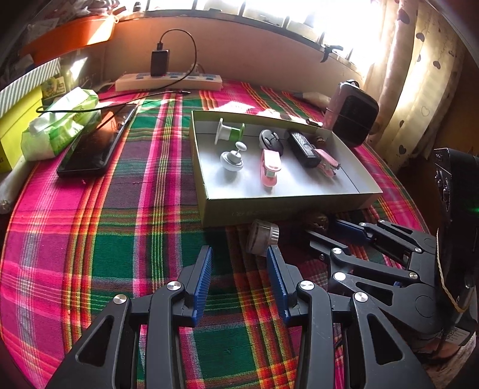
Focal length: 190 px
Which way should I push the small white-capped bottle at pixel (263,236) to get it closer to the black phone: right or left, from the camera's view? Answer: Left
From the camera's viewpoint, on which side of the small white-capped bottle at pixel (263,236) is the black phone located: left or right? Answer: Left
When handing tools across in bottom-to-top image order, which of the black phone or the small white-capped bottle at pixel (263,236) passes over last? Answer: The black phone
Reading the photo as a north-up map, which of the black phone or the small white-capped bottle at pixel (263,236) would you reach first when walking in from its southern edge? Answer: The small white-capped bottle
